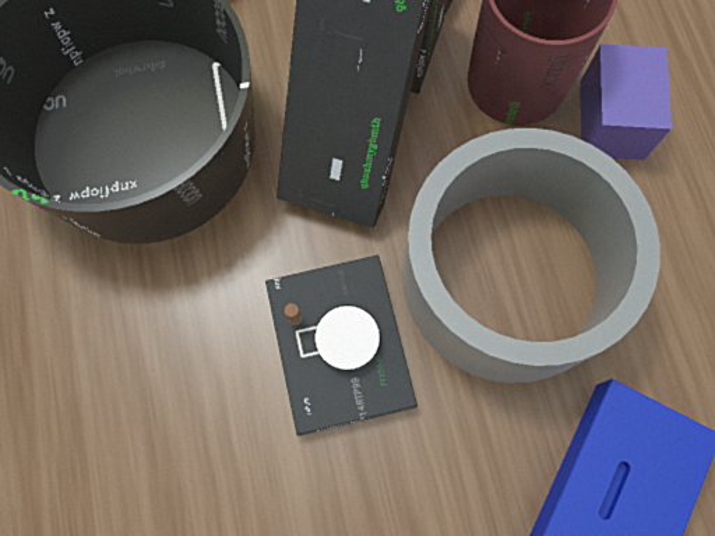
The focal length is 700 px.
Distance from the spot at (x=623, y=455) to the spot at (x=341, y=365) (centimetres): 11.2
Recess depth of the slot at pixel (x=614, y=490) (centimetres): 0.5
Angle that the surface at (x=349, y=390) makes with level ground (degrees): 0
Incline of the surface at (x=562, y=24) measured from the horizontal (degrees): 88
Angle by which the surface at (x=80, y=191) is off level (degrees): 0
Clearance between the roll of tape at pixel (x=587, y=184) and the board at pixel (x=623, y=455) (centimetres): 1.2
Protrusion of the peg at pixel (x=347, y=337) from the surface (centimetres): 0.8
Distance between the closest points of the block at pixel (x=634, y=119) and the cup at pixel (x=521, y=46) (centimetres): 0.5
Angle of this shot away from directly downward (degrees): 17
